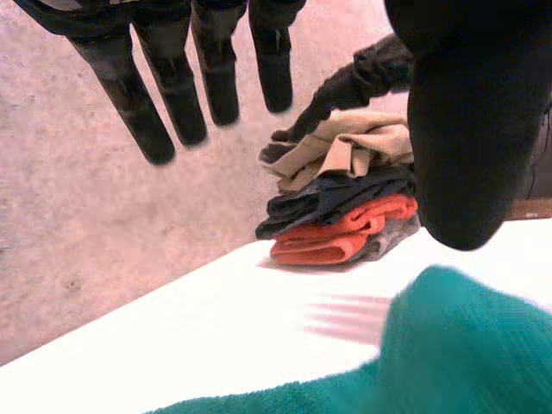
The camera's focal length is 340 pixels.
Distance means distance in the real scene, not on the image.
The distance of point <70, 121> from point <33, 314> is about 34.1 centimetres.
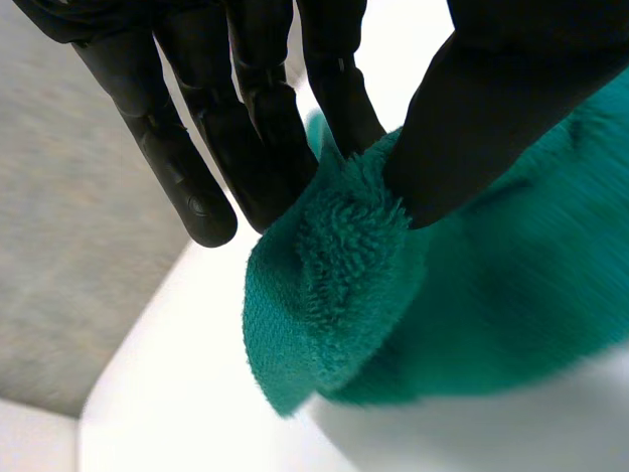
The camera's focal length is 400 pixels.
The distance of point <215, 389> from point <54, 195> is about 32.7 centimetres.
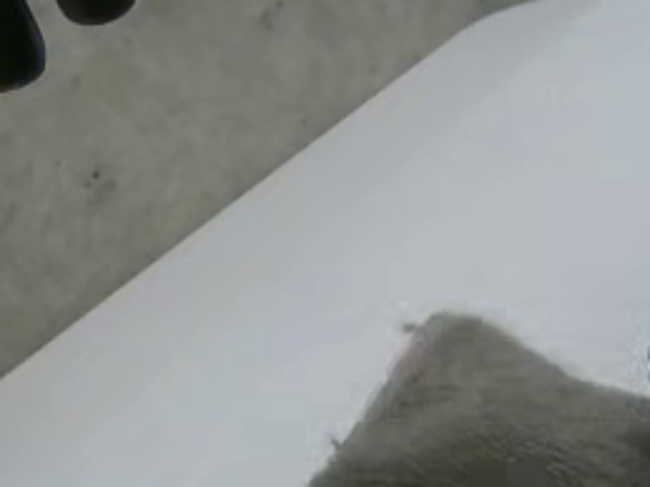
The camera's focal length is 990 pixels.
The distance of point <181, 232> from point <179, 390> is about 27.1 centimetres.
